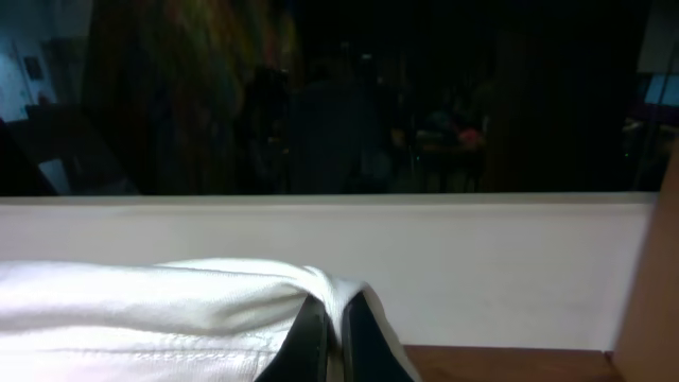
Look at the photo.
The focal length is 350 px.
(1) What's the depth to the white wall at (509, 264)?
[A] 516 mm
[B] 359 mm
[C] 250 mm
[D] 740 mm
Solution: [D]
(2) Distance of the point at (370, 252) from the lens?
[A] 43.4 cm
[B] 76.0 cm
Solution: [B]
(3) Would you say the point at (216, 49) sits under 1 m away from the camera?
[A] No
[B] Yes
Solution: [B]
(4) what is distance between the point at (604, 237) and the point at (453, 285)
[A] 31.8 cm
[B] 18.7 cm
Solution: [A]
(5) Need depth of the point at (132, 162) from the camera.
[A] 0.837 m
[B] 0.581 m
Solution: [A]
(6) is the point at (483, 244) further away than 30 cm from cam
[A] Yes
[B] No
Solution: [A]
